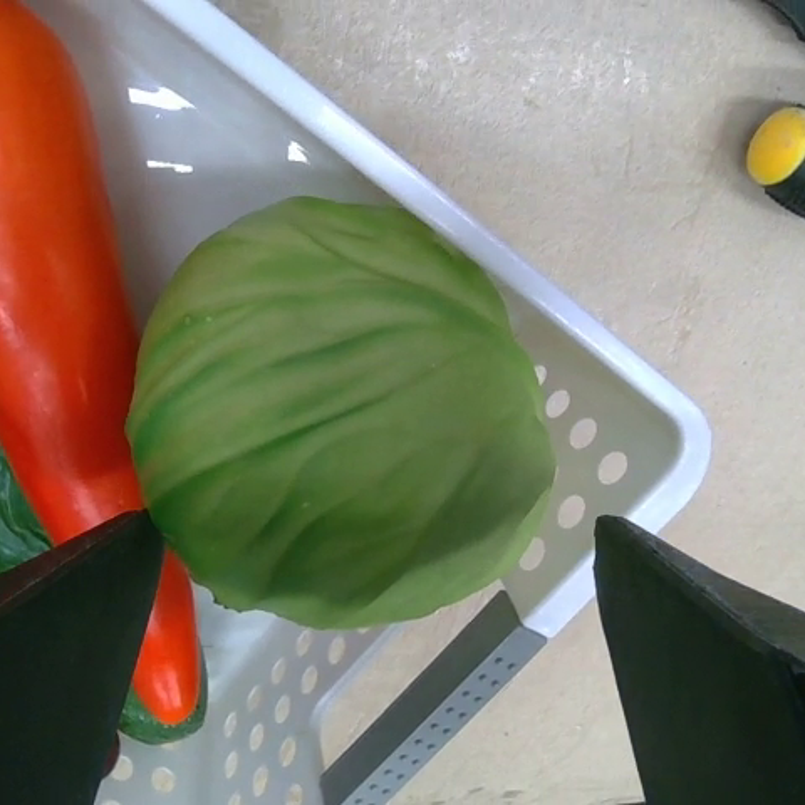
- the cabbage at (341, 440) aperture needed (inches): 3.0
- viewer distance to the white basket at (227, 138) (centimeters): 18.7
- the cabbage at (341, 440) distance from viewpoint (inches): 5.0
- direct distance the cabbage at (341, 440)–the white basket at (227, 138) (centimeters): 10.3
